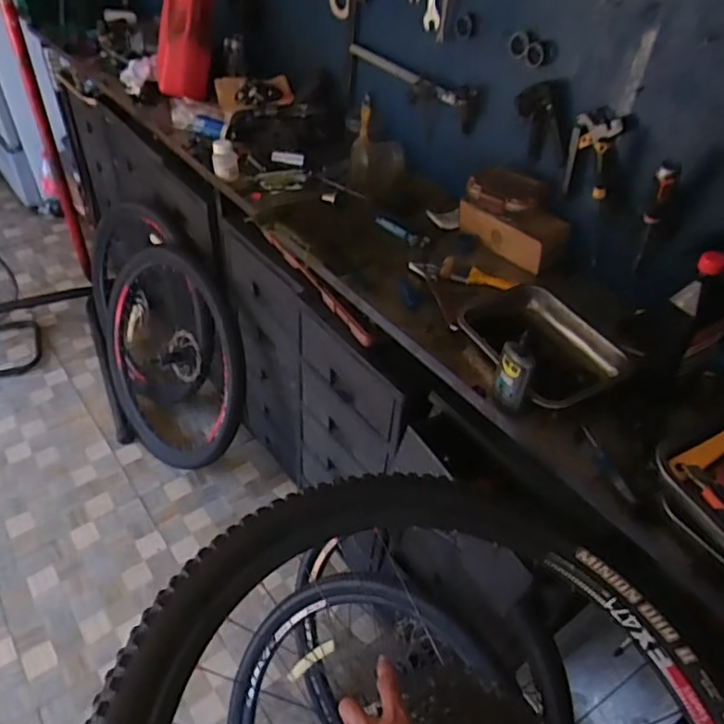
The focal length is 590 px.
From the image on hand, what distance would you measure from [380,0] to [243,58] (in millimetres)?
656

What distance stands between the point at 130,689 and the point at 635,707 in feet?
3.51

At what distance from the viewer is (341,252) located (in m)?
1.14

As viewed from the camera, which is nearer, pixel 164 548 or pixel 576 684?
pixel 576 684

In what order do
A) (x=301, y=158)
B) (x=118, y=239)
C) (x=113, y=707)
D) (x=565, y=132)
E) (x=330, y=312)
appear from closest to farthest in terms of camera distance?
(x=113, y=707)
(x=565, y=132)
(x=330, y=312)
(x=301, y=158)
(x=118, y=239)

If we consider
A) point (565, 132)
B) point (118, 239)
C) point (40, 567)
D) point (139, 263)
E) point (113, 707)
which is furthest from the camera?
point (118, 239)

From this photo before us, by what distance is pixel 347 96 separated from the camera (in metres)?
1.47

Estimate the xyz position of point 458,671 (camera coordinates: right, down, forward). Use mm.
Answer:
(180, 575, 1100)

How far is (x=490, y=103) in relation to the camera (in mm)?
1142

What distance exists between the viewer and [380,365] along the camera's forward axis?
3.617 ft

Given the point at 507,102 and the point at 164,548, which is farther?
the point at 164,548

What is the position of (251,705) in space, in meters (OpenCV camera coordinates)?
(-0.227, 0.706, 1.216)

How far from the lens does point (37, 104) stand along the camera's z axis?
181.0 cm

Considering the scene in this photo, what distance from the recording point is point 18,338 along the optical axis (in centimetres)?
215.5

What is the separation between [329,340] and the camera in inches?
47.26

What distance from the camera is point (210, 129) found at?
57.57 inches

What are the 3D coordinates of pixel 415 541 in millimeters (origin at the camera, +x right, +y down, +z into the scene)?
(109, 367, 1213)

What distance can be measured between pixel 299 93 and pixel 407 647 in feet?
4.58

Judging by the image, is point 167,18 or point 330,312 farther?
point 167,18

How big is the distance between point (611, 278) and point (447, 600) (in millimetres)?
698

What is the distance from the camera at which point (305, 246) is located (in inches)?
44.76

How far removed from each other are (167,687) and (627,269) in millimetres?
952

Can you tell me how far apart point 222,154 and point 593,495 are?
39.98 inches
